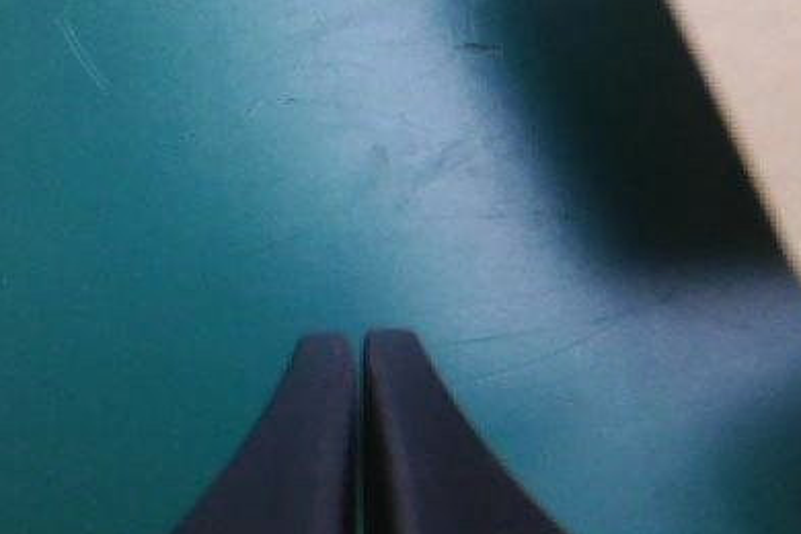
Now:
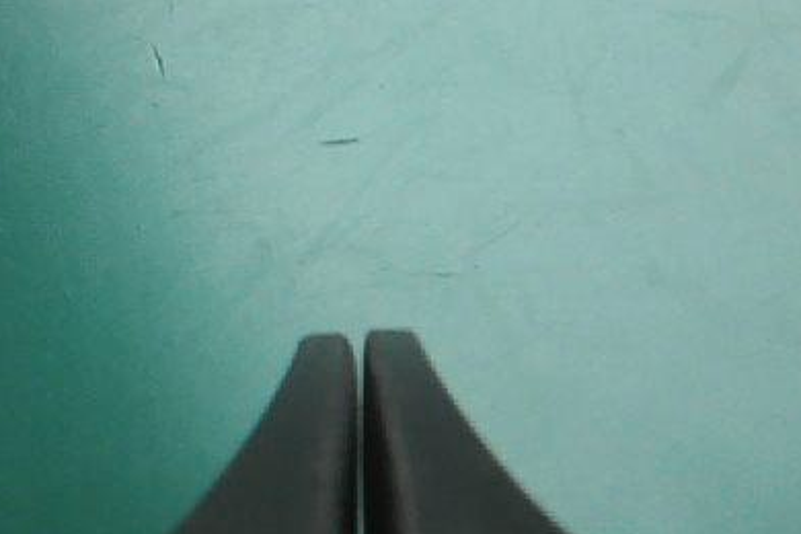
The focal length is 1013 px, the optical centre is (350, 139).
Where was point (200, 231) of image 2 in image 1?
[313, 124]
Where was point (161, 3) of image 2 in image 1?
out of view
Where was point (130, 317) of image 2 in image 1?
[229, 207]
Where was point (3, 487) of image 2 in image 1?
[86, 361]
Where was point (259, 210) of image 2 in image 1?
[380, 112]
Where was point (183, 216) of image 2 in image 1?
[297, 105]
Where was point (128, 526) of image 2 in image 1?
[207, 420]
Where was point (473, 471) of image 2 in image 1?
on the gripper
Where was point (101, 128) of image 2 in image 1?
out of view
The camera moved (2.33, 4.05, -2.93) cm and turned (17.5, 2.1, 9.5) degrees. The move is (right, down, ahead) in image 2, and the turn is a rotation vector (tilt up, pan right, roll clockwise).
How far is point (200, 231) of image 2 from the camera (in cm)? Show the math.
Same point in image 1: (313, 124)
Lens distortion: small
Without the rotation = (313, 124) rotated by (-17.5, -2.1, -9.5) degrees = (298, 451)
Disparity in y = 451 − 231 = 220 px
Pixels from centre = 451 − 139 = 312 px
Depth = (focal length × move down − pixels from centre × move ahead) ÷ disparity = (1013 × 4.05 − 312 × (-2.93)) ÷ 220 = (4102.65 − (-914.16)) ÷ 220 = 5016.81 ÷ 220 = 22.8 cm
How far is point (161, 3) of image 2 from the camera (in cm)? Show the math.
Same point in image 1: out of view, so can't triangulate
Depth ≈ 25.0 cm
